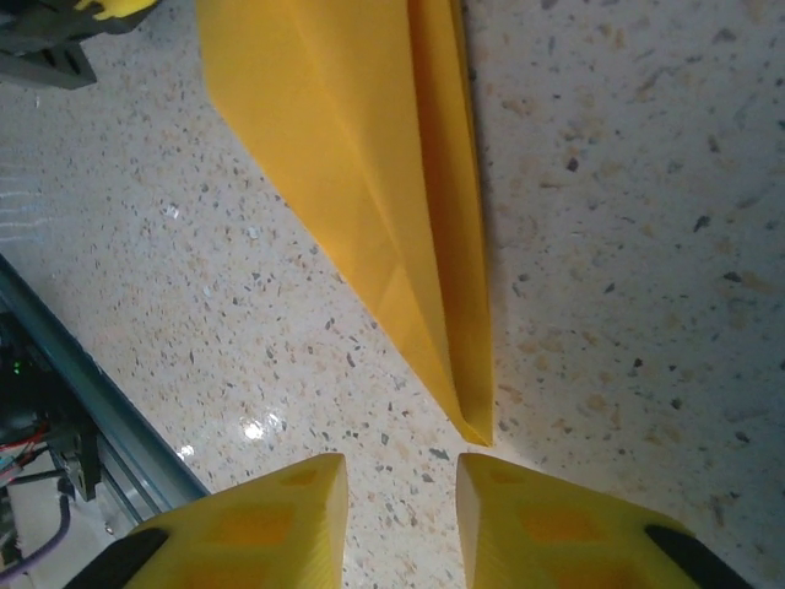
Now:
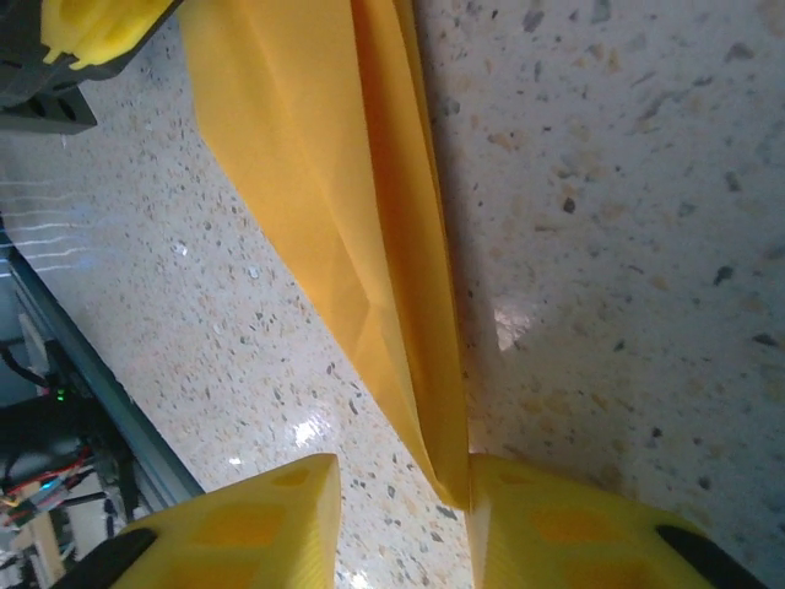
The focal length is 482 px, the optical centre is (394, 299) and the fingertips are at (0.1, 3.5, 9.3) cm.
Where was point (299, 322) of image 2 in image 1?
[299, 280]
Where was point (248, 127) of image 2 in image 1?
[267, 88]
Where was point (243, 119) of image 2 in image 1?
[261, 80]
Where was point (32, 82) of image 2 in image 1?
[58, 29]
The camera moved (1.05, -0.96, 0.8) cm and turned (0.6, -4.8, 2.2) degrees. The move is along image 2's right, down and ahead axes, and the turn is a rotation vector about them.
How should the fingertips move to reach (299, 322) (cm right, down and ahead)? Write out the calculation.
Match in image 1: (299, 280)
Lens distortion: small
Without the rotation = (299, 280) rotated by (-0.6, 4.8, -2.2) degrees = (340, 288)
Shift in x = 340 − 299 = 41 px
Pixels from centre = 340 − 394 = -54 px
Depth = (focal length × move right − pixels from centre × move ahead) / shift = (482 × 1.05 − (-54) × 0.8) / 41 = (506.1 − (-43.2)) / 41 = 549.3 / 41 = 13.4 cm
Right of the camera = (x − centre x) × depth / focal length = (299 − 394) × 13.4 / 482 = -2.6 cm
Down from the camera = (y − centre y) × depth / focal length = (322 − 299) × 13.4 / 482 = 0.6 cm
From the fingertips = (right, down, depth) − fingertips = (-2.6, 0.6, 13.4) − (0.1, 3.5, 9.3) = (-2.7, -2.9, 4.1) cm
Would the fingertips close on that exact spot? no
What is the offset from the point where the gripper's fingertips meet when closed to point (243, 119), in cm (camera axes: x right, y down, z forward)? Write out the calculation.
Match in image 1: (261, 80)
Lens distortion: small
Without the rotation = (261, 80) rotated by (-0.6, 4.8, -2.2) degrees = (296, 95)
Shift in x = 296 − 243 = 53 px
Pixels from centre = 296 − 394 = -98 px
Depth = (focal length × move right − pixels from centre × move ahead) / shift = (482 × 1.05 − (-98) × 0.8) / 53 = (506.1 − (-78.4)) / 53 = 584.5 / 53 = 11.0 cm
Right of the camera = (x − centre x) × depth / focal length = (243 − 394) × 11.0 / 482 = -3.4 cm
Down from the camera = (y − centre y) × depth / focal length = (119 − 299) × 11.0 / 482 = -4.1 cm
From the fingertips = (right, down, depth) − fingertips = (-3.4, -4.1, 11.0) − (0.1, 3.5, 9.3) = (-3.5, -7.6, 1.7) cm
Would the fingertips close on that exact spot? no
